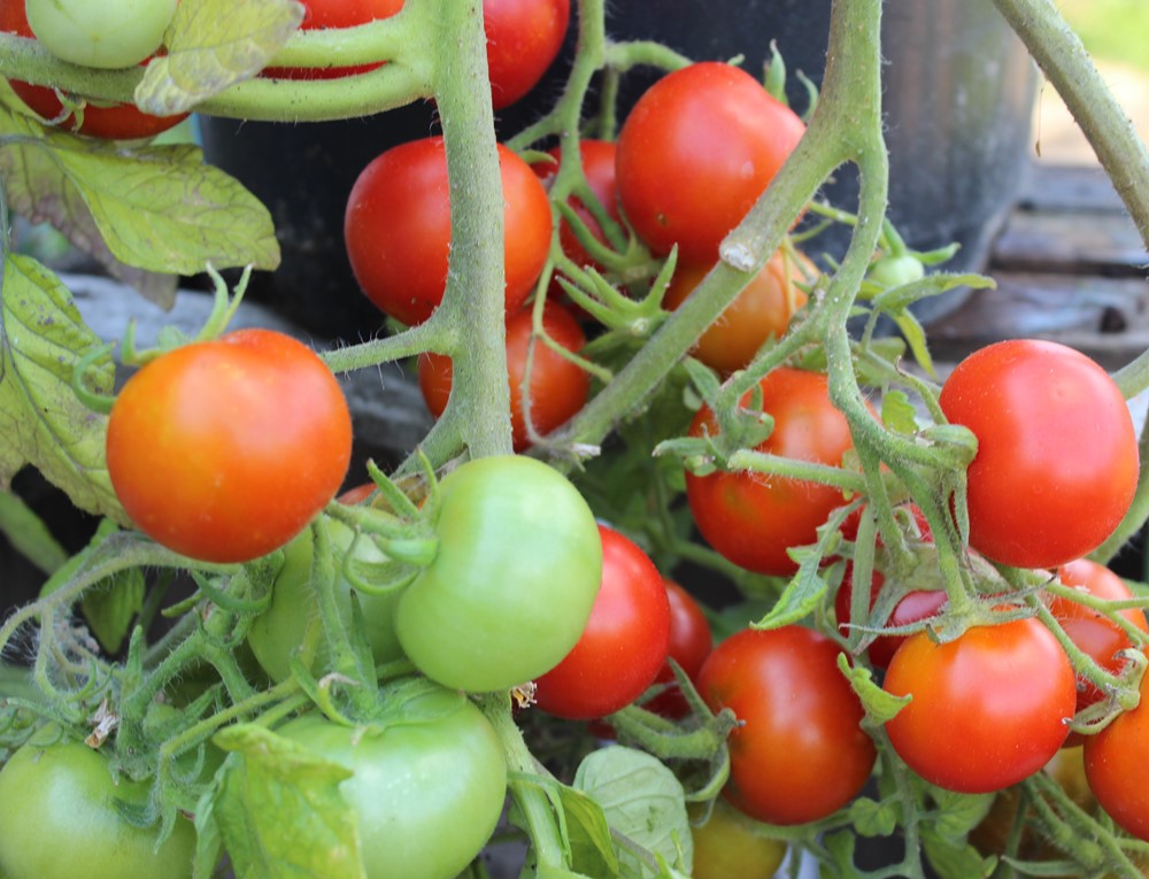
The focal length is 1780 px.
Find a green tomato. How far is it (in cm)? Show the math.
Position in the image: (503, 577)
Edges: (457, 687), (545, 464)
Span in the image = sqrt((545 - 457)^2 + (687 - 464)^2) = 240 px
True span ≈ 5.1 cm
Depth = focal length * true span / span in the image = 1780 * 5.1 / 240 = 37.8 cm
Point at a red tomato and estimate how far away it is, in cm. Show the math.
Position in the image: (229, 445)
Edges: (118, 495), (341, 392)
Span in the image = sqrt((341 - 118)^2 + (495 - 392)^2) = 246 px
True span ≈ 5.0 cm
Depth = focal length * true span / span in the image = 1780 * 5.0 / 246 = 36.2 cm
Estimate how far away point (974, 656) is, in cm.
43.3
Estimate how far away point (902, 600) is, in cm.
46.5
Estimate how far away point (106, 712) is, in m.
0.424
